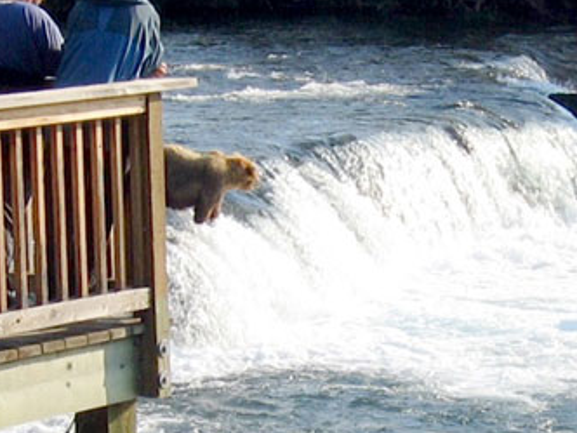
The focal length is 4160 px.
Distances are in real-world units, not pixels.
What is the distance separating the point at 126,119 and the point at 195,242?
22.7 m

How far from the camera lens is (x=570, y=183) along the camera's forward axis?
164 feet

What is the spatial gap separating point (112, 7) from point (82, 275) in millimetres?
1642

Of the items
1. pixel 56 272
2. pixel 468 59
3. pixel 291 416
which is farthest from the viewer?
pixel 468 59

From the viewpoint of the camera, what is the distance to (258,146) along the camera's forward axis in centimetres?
4464

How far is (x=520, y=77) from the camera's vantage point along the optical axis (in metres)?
59.1

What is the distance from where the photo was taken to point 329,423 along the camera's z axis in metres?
30.6

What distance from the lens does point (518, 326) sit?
37.7 metres

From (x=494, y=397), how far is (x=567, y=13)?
45.9 meters

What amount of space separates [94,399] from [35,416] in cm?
52

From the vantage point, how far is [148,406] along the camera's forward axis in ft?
103

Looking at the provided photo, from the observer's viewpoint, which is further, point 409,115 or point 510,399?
point 409,115

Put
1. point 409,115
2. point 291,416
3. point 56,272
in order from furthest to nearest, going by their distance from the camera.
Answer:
point 409,115 → point 291,416 → point 56,272

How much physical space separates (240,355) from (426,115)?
52.2 feet

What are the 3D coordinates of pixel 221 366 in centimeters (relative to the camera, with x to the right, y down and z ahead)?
(-55, 122, 3407)

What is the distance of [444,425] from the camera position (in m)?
30.7

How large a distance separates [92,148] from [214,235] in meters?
23.9

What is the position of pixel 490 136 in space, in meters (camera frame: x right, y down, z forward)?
(2.41, -0.95, 49.65)

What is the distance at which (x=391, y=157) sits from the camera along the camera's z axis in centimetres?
4576

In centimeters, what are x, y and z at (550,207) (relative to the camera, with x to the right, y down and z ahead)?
(305, -10, 4865)

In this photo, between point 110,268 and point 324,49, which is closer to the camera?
point 110,268

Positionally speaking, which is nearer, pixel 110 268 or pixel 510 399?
pixel 110 268

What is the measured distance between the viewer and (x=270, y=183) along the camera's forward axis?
41.5m
